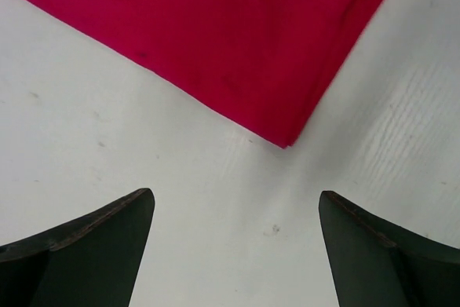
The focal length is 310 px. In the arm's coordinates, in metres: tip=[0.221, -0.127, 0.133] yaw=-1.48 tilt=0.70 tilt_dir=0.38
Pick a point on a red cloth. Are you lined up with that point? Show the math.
Red cloth: at (254, 40)
Spot straight below the gripper: (273, 151)
Offset right in the picture ≈ -0.015 m
Offset up in the picture ≈ 0.089 m
Picture right, in the arm's axes = (cos(yaw), sin(yaw)) = (cos(-1.48), sin(-1.48)) = (0.091, -0.996)
Picture up, in the arm's axes = (-sin(yaw), cos(yaw)) = (0.996, 0.091)
Move = offset right × picture right + offset up × picture up = -0.015 × (0.091, -0.996) + 0.089 × (0.996, 0.091) = (0.087, 0.023) m
New position = tip + move = (0.221, -0.127) + (0.087, 0.023) = (0.308, -0.104) m
Distance to move = √(0.087² + 0.023²) = 0.090 m
Lined up (within 0.02 m)? 0.090 ≥ 0.02, so no
